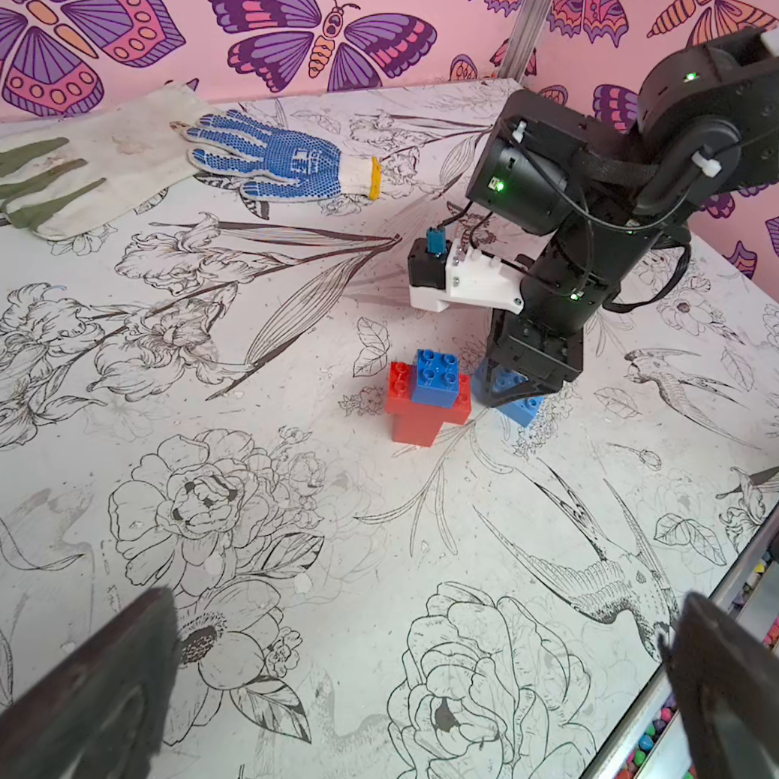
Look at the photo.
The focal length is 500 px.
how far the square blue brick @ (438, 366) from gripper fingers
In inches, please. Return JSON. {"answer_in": 10.8}
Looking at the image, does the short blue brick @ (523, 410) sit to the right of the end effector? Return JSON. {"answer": true}
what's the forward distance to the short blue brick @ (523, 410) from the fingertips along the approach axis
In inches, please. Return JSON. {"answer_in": 12.0}
